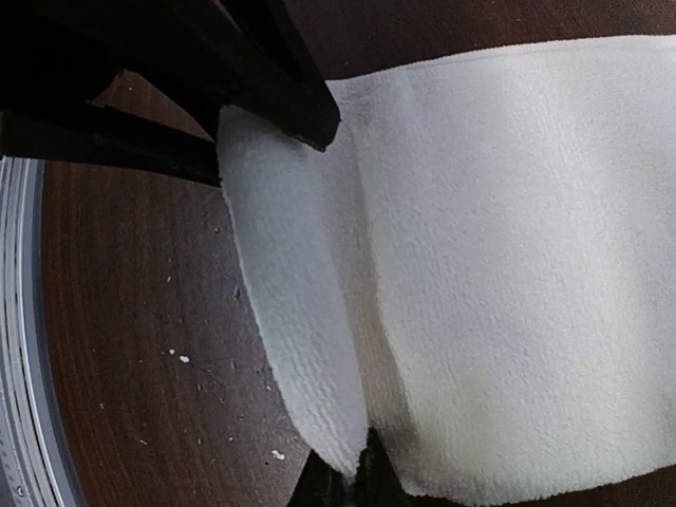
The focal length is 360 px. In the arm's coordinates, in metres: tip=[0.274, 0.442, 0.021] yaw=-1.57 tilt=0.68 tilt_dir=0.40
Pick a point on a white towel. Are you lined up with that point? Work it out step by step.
White towel: at (461, 271)
Where the gripper would land if it went straight down: (352, 439)
Gap right in the image ≈ 0.032 m
Gap up in the image ≈ 0.047 m
Image right, in the arm's axes = (cos(yaw), sin(yaw)) = (cos(-1.57), sin(-1.57)) = (0.001, -1.000)
Image up, in the arm's axes = (-sin(yaw), cos(yaw)) = (1.000, 0.001)
Move = gap right * image right + gap up * image up = 0.032 * (0.001, -1.000) + 0.047 * (1.000, 0.001) = (0.047, -0.032) m
Goal = tip + move = (0.274, 0.442) + (0.047, -0.032) = (0.321, 0.410) m
Length of the move = sqrt(0.047^2 + (-0.032)^2) = 0.057 m
Lined up (within 0.02 m)? 0.057 >= 0.02, so no
